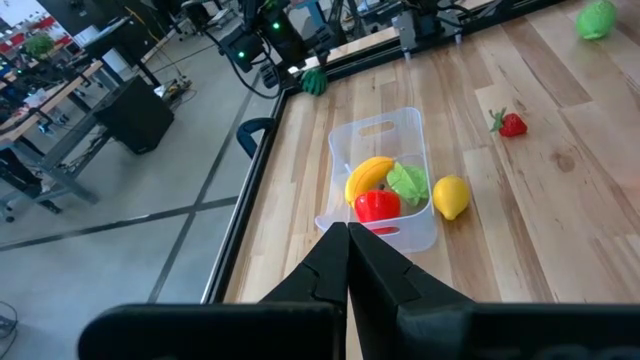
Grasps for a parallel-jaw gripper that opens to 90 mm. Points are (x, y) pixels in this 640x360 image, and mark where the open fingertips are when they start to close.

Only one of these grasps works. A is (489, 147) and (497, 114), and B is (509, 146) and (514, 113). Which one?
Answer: B

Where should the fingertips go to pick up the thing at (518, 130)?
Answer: [[486, 127], [544, 128]]

